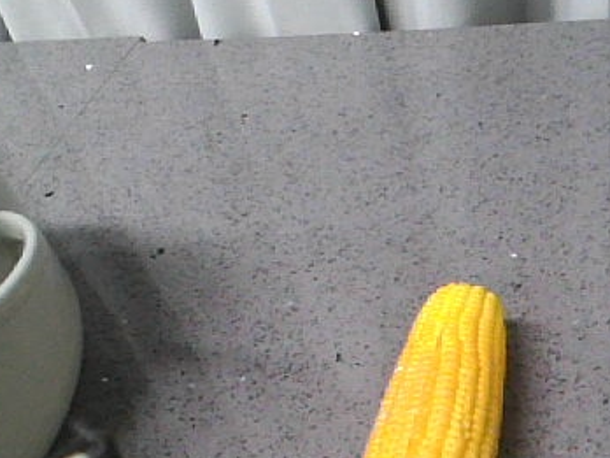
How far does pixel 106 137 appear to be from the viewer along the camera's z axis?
24.82 inches

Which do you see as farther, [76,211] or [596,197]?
[76,211]

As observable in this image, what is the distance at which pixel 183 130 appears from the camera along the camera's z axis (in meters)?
0.62

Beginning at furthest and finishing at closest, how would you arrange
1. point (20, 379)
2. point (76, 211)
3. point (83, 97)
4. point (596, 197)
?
point (83, 97), point (76, 211), point (596, 197), point (20, 379)

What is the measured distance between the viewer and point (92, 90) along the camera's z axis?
0.69 m

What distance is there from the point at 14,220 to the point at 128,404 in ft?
0.40

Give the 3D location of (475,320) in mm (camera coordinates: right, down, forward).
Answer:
(73, 39, 362)

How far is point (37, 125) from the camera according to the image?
2.182 feet

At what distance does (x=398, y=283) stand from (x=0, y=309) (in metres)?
0.20

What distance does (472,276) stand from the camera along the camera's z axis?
439mm

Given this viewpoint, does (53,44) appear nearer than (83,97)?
No

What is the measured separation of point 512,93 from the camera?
558 mm

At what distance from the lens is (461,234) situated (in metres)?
0.47

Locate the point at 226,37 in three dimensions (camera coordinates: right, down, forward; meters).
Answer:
(-0.062, -0.155, 0.714)

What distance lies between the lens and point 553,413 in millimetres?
364

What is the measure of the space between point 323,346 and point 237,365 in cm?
4.4

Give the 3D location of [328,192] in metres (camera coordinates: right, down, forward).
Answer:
(0.014, -0.022, 0.523)

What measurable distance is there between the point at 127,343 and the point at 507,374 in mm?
201

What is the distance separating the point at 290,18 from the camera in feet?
2.23

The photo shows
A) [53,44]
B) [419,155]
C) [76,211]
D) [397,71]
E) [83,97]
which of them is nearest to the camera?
[419,155]

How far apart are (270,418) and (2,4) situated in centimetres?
51.5

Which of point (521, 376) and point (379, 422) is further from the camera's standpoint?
point (521, 376)

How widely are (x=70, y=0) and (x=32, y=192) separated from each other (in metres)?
0.21
